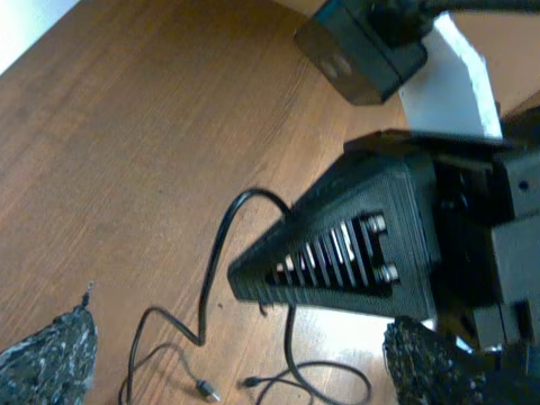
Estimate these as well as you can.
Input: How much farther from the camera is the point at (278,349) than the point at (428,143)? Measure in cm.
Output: 30.7 cm
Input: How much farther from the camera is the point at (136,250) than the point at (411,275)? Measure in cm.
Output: 32.2 cm
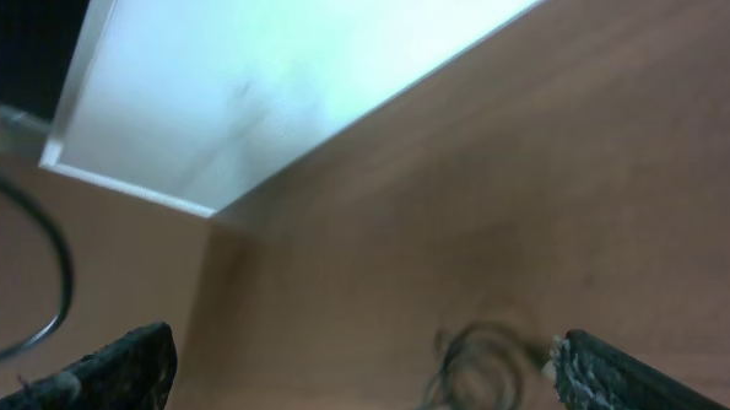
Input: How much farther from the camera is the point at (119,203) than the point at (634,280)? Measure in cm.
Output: 64.2 cm
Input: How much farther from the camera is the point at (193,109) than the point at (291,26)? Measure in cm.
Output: 16.3 cm
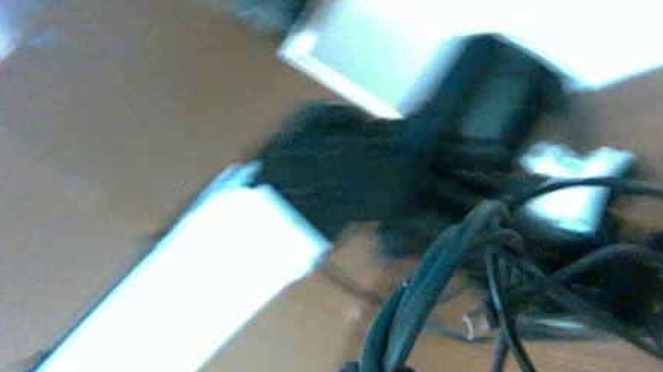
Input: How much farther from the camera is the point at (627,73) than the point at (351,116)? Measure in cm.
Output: 34.7 cm
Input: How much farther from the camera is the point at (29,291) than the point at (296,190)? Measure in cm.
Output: 61.7 cm
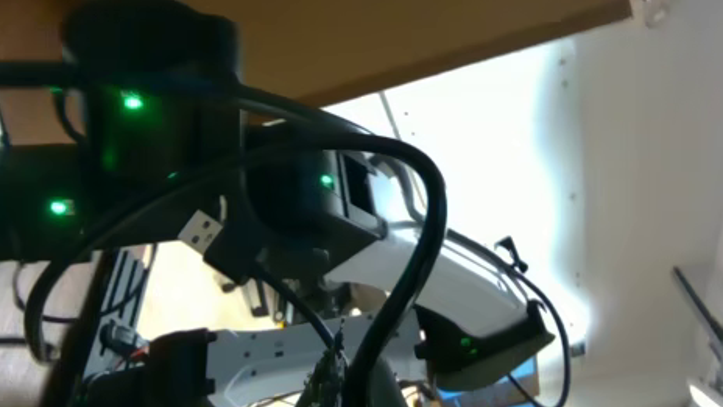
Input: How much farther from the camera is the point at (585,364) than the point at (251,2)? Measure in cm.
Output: 377.2 cm
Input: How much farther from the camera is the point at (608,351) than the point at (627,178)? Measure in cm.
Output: 120.6 cm
